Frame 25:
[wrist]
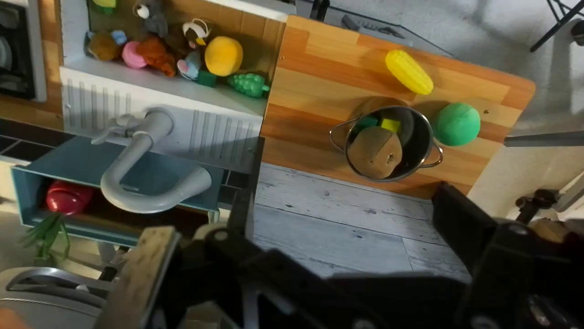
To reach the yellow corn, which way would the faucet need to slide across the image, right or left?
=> Right.
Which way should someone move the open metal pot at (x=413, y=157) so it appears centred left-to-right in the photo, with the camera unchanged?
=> Left.
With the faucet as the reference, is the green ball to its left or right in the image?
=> Right.
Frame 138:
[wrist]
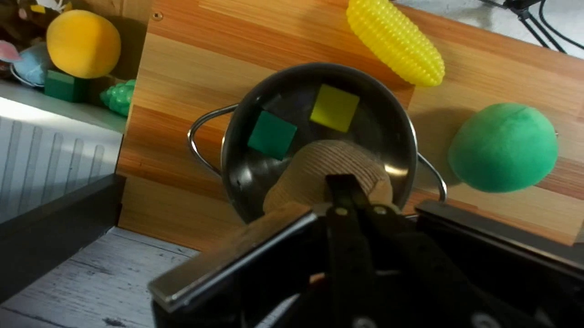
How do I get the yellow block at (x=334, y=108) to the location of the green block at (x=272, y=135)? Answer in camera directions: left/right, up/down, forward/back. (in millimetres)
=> Left 43mm, down 19mm, back 3mm.
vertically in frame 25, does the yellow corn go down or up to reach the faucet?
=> Down.
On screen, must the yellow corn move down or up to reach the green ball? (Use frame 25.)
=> Down.
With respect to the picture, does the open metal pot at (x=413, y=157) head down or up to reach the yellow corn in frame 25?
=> Up.
